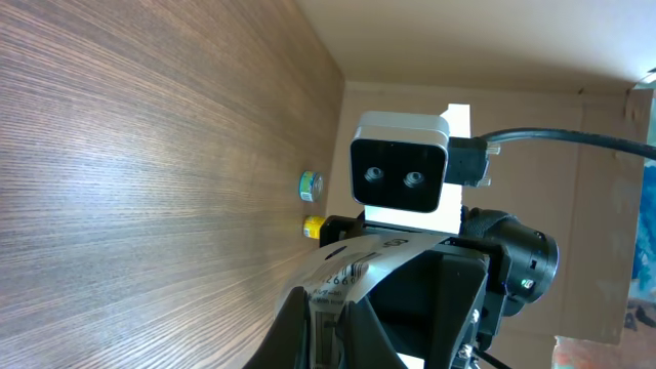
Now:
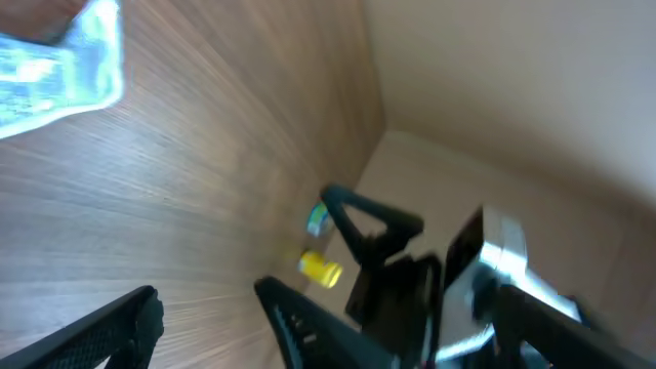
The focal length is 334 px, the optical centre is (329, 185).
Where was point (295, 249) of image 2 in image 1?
[296, 219]
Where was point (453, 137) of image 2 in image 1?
[408, 71]
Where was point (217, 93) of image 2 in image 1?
[176, 109]
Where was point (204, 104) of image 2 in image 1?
[168, 122]
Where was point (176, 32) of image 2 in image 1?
[122, 71]
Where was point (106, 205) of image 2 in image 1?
[120, 234]
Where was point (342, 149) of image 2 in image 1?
[308, 115]
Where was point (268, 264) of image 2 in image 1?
[275, 239]
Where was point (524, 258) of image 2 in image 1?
moved
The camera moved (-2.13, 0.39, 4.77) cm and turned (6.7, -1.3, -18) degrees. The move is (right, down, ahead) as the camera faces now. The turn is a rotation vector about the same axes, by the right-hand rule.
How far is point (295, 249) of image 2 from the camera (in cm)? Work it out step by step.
Match in image 1: (296, 219)
Lens distortion: small
Without the rotation = (296, 219) rotated by (-6.7, 1.3, 18) degrees = (288, 247)
Parallax in x = 288 - 295 = -7 px, too small to triangulate
Depth by eye ≈ 70.3 cm
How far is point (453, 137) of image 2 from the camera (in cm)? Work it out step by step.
Match in image 1: (408, 71)
Lens distortion: small
Without the rotation = (408, 71) rotated by (-6.7, 1.3, 18) degrees = (438, 142)
Parallax in x = 438 - 453 = -15 px
Pixels from centre = 438 - 329 = 109 px
Depth = (focal length · move right - pixels from centre · move ahead) / parallax = (334 · (-2.13) - 109 · 4.77) / (-15) = (-711.42 - 519.93) / (-15) = -1231.35 / (-15) = 82.1 cm
